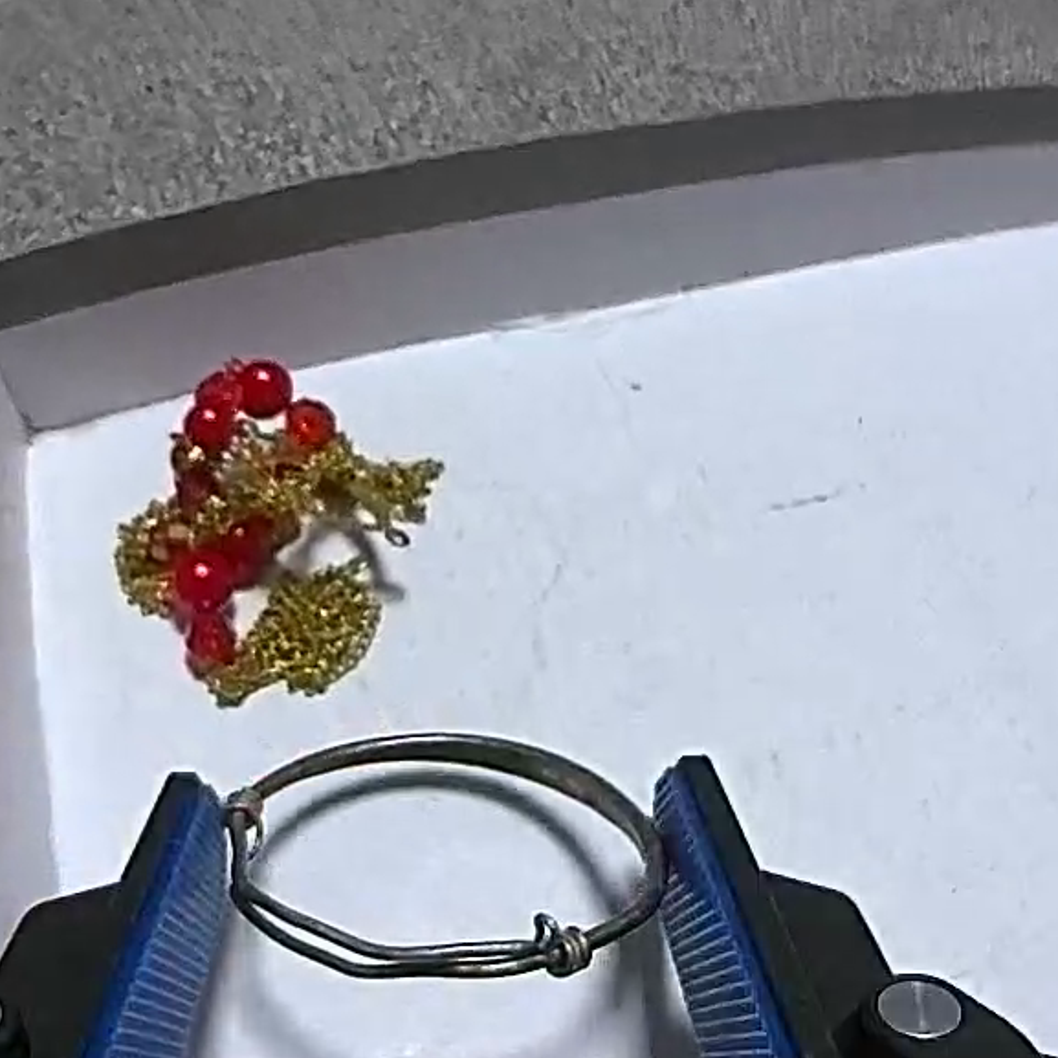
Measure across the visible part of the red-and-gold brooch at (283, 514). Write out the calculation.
Real size ≈ 4.4 cm
Endpoints: (195, 677), (335, 420)
Size in the image = √((335 - 195)² + (677 - 420)²) = 293 px
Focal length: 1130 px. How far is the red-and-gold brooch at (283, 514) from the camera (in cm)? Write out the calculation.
Depth = focal length × real size / size in the image = 1130 × 4.4 / 293 = 17.0 cm
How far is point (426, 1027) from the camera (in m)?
0.122
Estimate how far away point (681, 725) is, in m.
0.149
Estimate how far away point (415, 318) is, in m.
0.196
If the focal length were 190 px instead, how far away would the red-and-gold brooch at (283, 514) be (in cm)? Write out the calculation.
Depth = focal length × real size / size in the image = 190 × 4.4 / 293 = 2.9 cm
